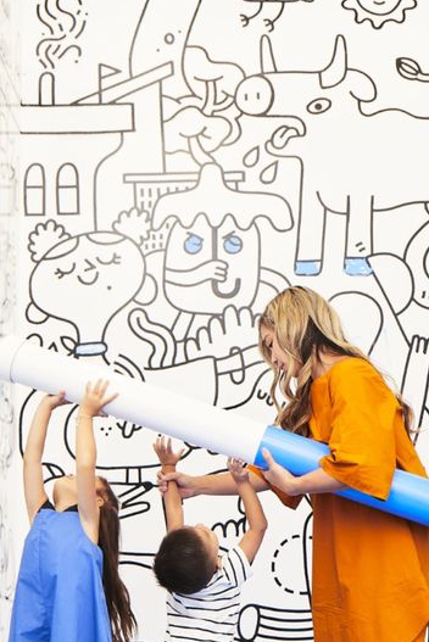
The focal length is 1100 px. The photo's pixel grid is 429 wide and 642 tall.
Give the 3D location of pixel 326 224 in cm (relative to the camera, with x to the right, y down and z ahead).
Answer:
(37, -31, 370)

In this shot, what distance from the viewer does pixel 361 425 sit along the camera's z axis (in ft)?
7.83

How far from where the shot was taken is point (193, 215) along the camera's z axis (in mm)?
3702

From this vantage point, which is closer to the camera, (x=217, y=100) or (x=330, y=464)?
(x=330, y=464)

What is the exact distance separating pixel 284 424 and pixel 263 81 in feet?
4.96

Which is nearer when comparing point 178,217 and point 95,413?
point 95,413

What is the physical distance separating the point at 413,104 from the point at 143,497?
157 cm

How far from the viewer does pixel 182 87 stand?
3736 millimetres

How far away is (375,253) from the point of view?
3699mm

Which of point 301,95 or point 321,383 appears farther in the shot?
point 301,95

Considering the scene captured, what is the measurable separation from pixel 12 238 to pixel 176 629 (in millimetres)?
1626

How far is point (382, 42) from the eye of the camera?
3.76m

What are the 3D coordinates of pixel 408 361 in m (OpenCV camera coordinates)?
(0.64, 0.14, 3.68)

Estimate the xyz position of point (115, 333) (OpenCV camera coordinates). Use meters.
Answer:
(-0.33, 0.04, 3.66)

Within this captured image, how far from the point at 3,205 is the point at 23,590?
1397 mm

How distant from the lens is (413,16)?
377 cm

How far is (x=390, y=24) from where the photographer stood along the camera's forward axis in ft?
12.3

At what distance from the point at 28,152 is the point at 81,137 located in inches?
7.1

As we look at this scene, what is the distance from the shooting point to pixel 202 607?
2424mm

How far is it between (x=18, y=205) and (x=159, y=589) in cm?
135

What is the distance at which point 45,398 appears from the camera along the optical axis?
2.57 metres
